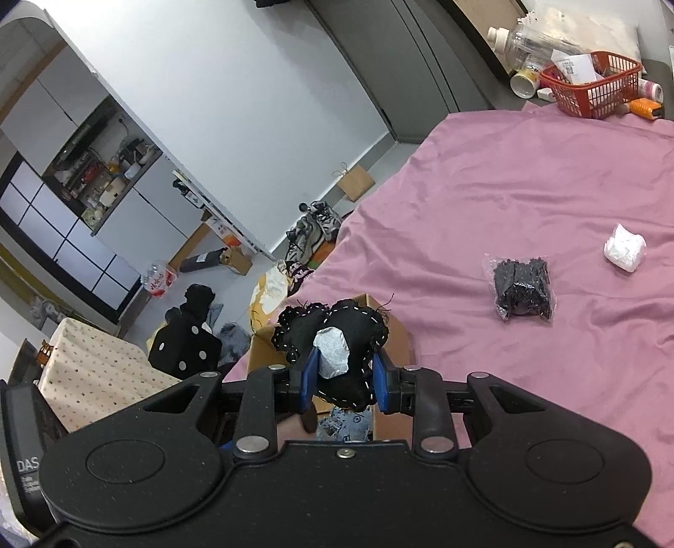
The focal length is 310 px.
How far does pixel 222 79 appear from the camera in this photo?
0.978 meters

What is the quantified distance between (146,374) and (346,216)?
997mm

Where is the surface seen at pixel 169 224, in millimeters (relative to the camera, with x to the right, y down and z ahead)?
(-1307, -407, 2053)

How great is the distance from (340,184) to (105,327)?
2484mm

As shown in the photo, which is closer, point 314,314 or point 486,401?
point 486,401

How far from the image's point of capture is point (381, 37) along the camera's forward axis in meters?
0.982

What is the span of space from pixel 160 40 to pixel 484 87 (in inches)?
44.30

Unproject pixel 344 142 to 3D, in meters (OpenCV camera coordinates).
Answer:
(-0.004, -0.645, 1.389)

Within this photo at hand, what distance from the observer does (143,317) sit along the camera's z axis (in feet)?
6.852

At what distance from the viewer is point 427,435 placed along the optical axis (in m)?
0.061

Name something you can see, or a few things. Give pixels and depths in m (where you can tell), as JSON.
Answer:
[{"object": "white wad", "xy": [626, 249]}, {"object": "black stitched plush", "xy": [364, 334], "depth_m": 0.133}]

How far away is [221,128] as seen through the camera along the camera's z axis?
1063mm

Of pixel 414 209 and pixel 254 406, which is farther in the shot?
pixel 414 209

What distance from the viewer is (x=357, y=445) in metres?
0.058

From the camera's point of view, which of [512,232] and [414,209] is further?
[414,209]

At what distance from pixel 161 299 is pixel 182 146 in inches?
55.95

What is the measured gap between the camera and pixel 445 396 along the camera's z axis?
0.078m

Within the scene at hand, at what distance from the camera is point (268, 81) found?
108.1 cm
